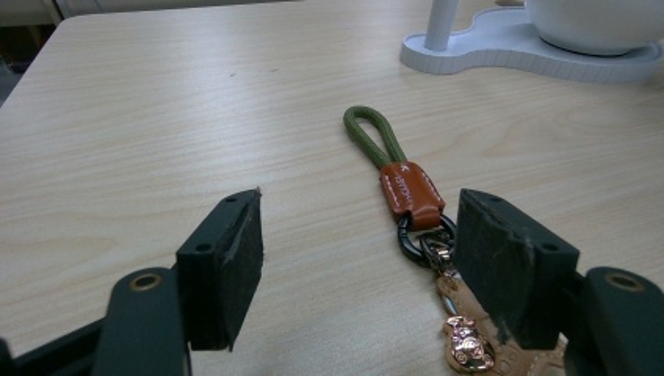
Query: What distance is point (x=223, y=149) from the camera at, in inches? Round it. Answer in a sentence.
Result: The distance from the camera to point (x=223, y=149) is 8in.
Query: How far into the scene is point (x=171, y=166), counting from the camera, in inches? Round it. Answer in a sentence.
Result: The depth of point (x=171, y=166) is 7in.
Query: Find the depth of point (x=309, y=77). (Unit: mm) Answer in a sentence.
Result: The distance from the camera to point (x=309, y=77) is 273mm.
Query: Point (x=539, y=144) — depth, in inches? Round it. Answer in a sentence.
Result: The estimated depth of point (x=539, y=144) from the camera is 8in.
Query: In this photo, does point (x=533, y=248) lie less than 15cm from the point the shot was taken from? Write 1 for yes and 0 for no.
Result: 1
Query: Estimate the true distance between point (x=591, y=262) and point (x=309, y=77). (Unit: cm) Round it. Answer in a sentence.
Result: distance from point (x=591, y=262) to point (x=309, y=77) is roughly 22cm
